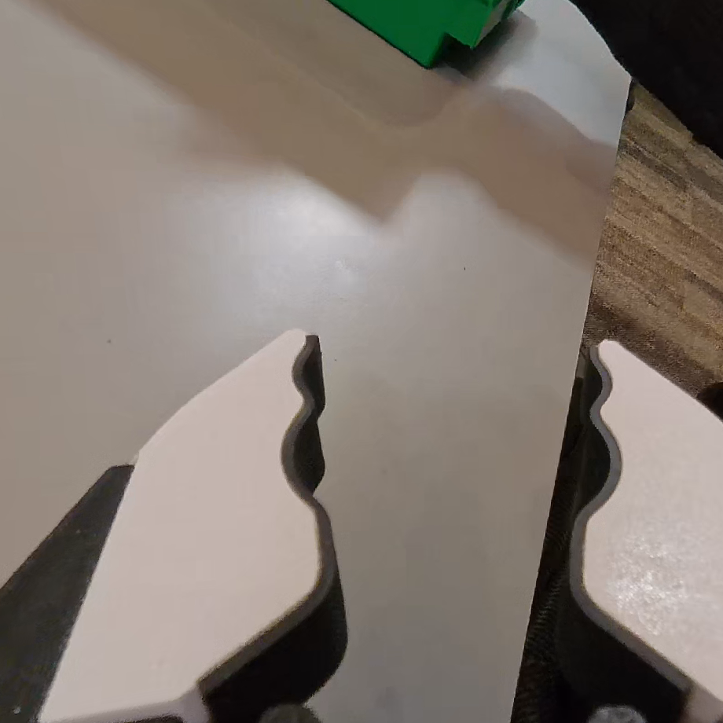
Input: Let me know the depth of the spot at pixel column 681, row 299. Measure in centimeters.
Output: Somewhere near 163.1 centimeters.
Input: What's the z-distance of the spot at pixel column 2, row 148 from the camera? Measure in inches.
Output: Close to 9.3 inches.
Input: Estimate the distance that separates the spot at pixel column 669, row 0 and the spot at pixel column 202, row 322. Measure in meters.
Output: approx 0.285 meters
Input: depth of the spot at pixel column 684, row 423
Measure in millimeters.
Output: It's roughly 93 millimeters from the lens.
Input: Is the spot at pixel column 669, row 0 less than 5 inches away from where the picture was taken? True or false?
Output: False.
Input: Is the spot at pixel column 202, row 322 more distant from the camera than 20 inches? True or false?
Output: False.
